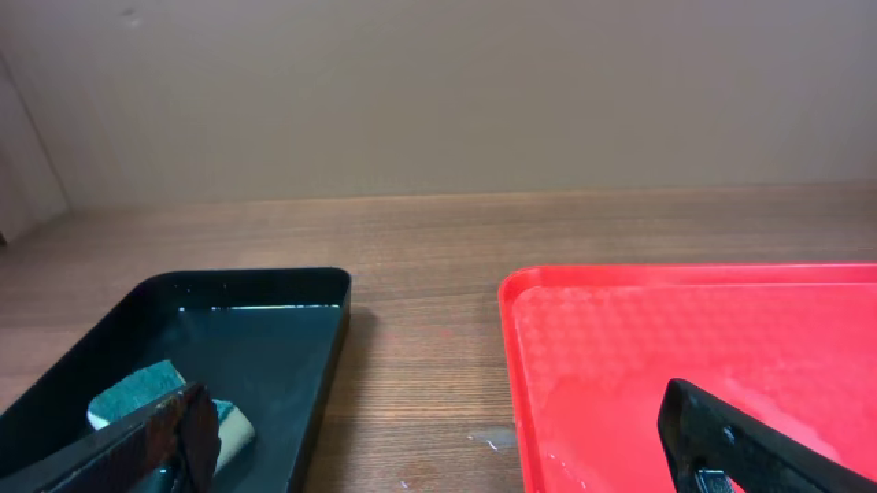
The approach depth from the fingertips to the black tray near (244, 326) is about 24 cm.
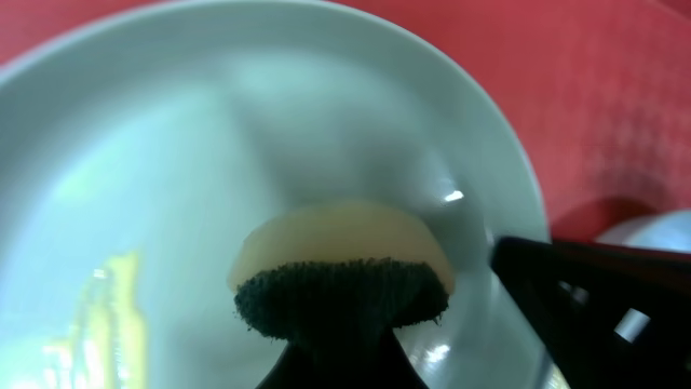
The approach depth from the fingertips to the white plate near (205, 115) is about 3 cm.
